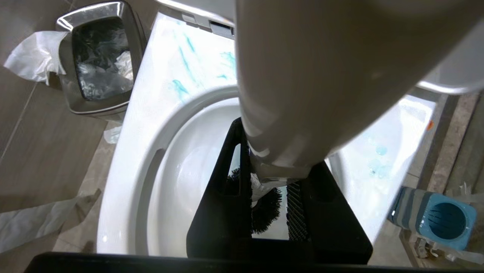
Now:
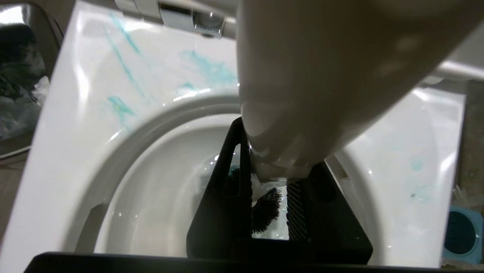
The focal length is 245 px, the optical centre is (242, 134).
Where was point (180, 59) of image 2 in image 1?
[220, 57]
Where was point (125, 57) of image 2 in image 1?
[185, 54]
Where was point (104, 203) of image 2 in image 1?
[164, 148]
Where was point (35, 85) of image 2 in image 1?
[117, 58]
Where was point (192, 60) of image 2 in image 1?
[228, 58]
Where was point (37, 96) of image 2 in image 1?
[118, 67]
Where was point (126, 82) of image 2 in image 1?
[184, 71]
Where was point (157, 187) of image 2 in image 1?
[198, 143]
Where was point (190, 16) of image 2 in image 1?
[229, 29]
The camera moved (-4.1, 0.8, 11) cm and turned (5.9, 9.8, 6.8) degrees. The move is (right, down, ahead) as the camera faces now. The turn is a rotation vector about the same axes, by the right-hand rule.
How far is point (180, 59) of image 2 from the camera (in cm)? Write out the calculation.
Match in image 1: (220, 57)
Lens distortion: small
Without the rotation = (220, 57) rotated by (-5.9, -9.8, -6.8) degrees = (170, 88)
Disparity in y = 88 - 59 = 29 px
Pixels from centre = 88 - 134 = -46 px
Depth = (focal length × move down - pixels from centre × move ahead) / disparity = (245 × 0.8 - (-46) × 11) / 29 = (196 - (-506)) / 29 = 702 / 29 = 24.2 cm
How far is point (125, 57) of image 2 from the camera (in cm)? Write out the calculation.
Match in image 1: (185, 54)
Lens distortion: small
Without the rotation = (185, 54) rotated by (-5.9, -9.8, -6.8) degrees = (133, 87)
Disparity in y = 87 - 57 = 30 px
Pixels from centre = 87 - 134 = -47 px
Depth = (focal length × move down - pixels from centre × move ahead) / disparity = (245 × 0.8 - (-47) × 11) / 30 = (196 - (-517)) / 30 = 713 / 30 = 23.8 cm
